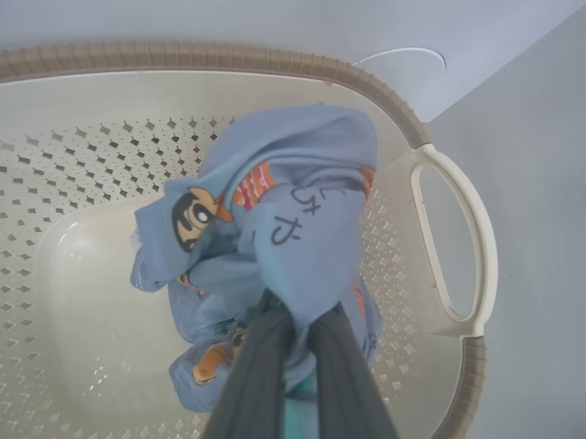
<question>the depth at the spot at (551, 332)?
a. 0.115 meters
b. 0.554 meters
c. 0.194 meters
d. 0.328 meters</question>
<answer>d</answer>
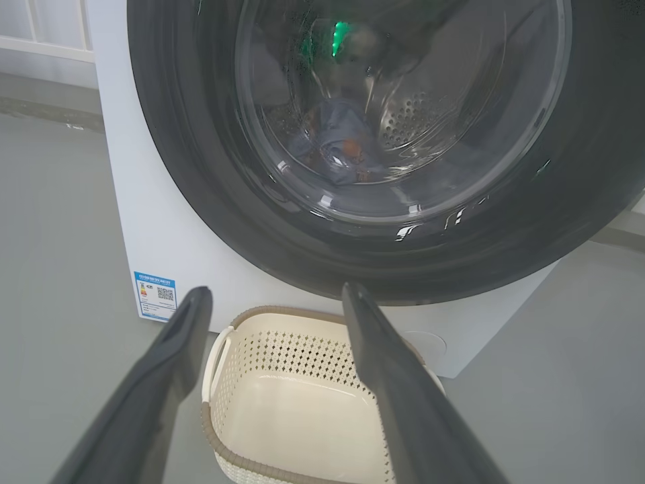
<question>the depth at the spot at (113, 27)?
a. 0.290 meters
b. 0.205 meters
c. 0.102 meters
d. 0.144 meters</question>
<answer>a</answer>
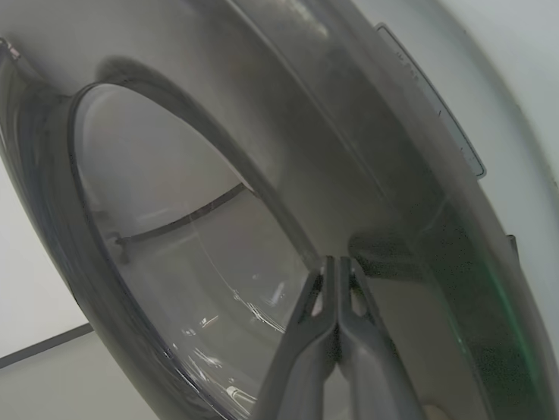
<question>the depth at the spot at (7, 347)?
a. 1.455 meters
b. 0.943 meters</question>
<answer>a</answer>
